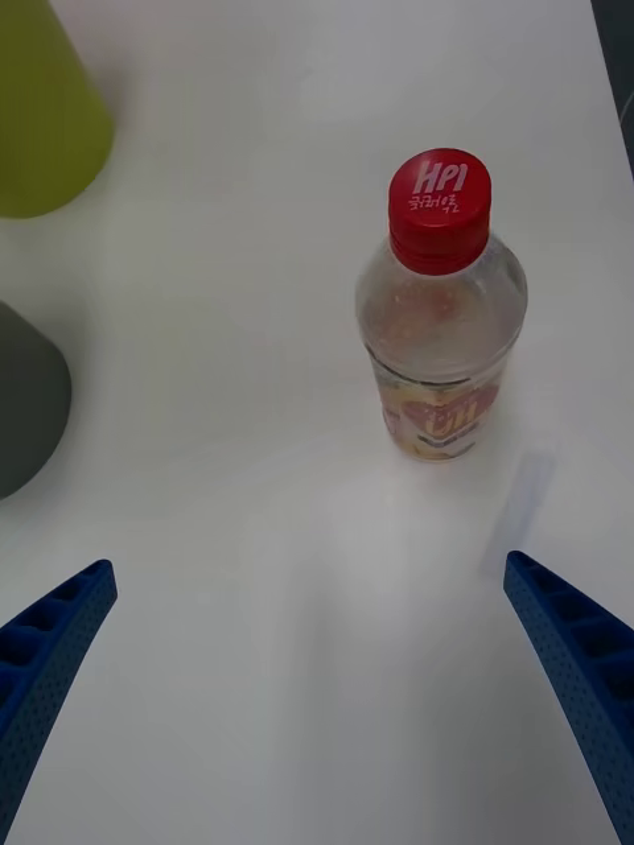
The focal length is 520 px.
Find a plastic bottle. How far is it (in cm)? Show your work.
Position in the image: (441, 346)
Edge pixels: (359, 278), (519, 329)
Size in pixels = sqrt((519 - 359)^2 + (329 - 278)^2) = 168 px
Actual size: about 6.4 cm
Depth = focal length * actual size / size in pixels = 520 * 6.4 / 168 = 19.8 cm
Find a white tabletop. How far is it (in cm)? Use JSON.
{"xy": [266, 502], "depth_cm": 35.3}
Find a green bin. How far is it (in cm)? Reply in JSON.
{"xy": [44, 118], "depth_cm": 41.2}
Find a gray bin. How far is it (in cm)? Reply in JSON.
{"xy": [27, 403], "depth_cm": 36.2}
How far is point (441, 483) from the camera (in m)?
0.331
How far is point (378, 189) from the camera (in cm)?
40.5
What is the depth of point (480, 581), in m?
0.310
